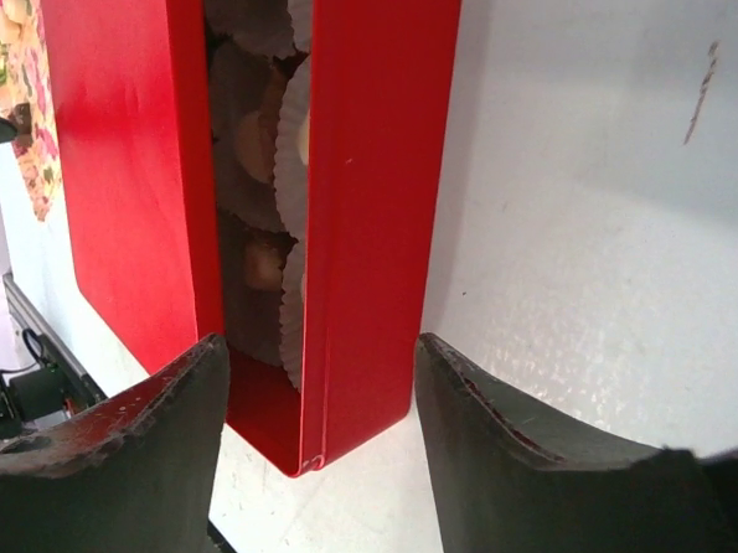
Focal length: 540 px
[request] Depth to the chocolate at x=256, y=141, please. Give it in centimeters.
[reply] 25cm
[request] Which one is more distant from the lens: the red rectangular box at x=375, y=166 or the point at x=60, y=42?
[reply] the point at x=60, y=42
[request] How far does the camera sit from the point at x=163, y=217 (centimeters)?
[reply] 21cm
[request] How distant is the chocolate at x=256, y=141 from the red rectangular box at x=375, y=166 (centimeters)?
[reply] 9cm
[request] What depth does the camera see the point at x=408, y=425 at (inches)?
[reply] 10in
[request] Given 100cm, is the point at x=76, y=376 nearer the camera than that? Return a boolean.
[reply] true
